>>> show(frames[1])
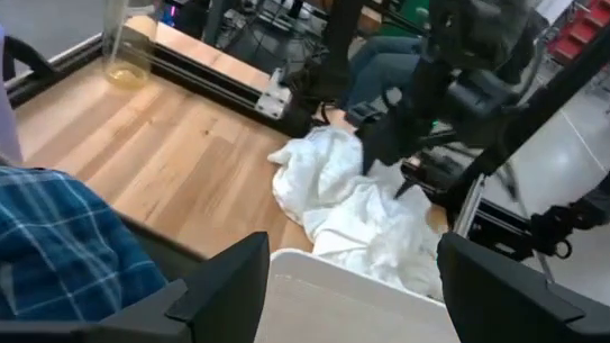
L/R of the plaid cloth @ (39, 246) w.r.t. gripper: left
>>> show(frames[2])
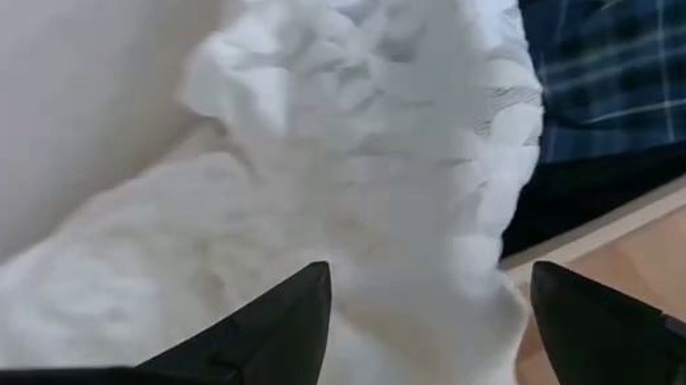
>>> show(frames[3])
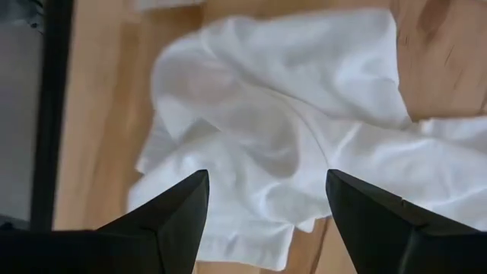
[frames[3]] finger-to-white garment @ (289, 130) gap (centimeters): 8.6
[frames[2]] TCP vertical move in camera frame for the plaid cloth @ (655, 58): up
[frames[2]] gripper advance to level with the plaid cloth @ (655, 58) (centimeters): 4.8
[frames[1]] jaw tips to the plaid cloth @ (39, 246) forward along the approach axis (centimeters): 5.4
